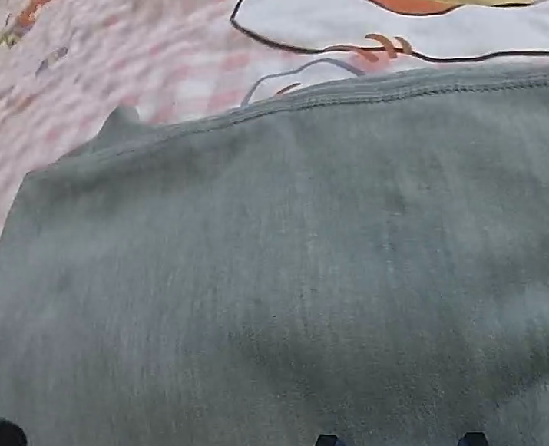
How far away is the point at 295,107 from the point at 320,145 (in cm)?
2.3

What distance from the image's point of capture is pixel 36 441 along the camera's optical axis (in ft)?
0.490

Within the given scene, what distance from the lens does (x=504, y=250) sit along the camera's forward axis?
10.3 cm

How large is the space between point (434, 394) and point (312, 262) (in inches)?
1.88

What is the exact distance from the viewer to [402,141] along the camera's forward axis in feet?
0.440

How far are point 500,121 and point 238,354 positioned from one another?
0.097m

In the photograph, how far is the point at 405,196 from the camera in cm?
12.4

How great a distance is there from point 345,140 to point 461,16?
0.118 m

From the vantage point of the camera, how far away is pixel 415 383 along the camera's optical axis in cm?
9.9

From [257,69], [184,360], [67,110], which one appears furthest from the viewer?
[67,110]

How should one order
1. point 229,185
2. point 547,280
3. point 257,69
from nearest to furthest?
1. point 547,280
2. point 229,185
3. point 257,69

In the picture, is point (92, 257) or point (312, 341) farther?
point (92, 257)

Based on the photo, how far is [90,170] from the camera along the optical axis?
0.211 meters

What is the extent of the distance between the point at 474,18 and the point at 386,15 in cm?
4.5

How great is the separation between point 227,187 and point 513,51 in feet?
0.420

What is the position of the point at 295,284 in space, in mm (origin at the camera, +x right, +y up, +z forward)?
(6, -16, 125)

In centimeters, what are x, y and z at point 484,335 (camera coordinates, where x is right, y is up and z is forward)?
(4.7, -2.5, 9.6)

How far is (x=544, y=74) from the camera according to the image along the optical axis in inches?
4.89

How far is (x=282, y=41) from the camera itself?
0.246 meters

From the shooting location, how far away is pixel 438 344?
10.0 centimetres

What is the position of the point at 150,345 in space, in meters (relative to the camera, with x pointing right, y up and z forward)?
(-0.039, -0.035, 0.139)

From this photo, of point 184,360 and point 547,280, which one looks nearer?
point 547,280

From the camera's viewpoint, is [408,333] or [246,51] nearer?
[408,333]
